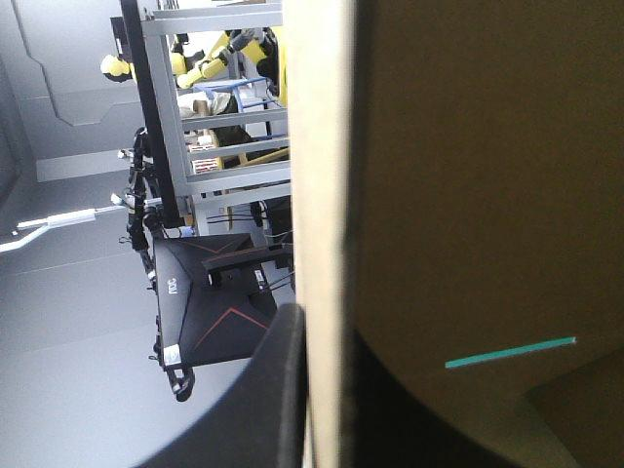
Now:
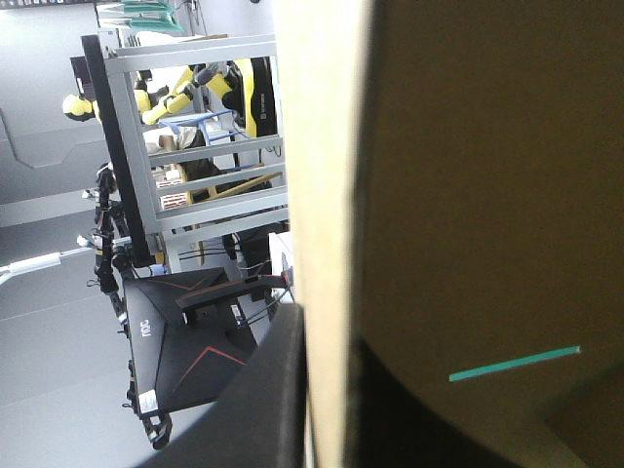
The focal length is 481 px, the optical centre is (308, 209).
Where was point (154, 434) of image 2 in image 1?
[178, 386]
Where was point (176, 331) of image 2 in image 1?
[201, 291]
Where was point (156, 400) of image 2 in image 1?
[179, 354]
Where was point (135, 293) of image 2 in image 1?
[163, 253]
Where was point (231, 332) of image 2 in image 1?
[253, 296]
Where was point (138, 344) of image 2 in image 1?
[165, 301]
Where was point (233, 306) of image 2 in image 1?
[256, 271]
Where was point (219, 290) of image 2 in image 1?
[244, 255]
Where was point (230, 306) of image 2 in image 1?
[254, 271]
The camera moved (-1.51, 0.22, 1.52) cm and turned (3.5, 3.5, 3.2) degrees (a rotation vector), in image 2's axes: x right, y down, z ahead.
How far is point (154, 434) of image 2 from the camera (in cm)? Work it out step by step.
Match in image 1: (178, 386)
Lens distortion: small
Without the rotation = (178, 386) rotated by (-3.5, -3.5, -3.2) degrees = (154, 432)
Shift in y = 432 - 434 = -2 px, too small to triangulate
Estimated depth ≈ 244.1 cm
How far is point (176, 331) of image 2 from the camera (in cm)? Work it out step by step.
Match in image 1: (201, 291)
Lens distortion: small
Without the rotation = (201, 291) rotated by (-3.5, -3.5, -3.2) degrees = (174, 330)
Shift in x = 174 - 176 = -2 px, too small to triangulate
Estimated depth ≈ 189.8 cm
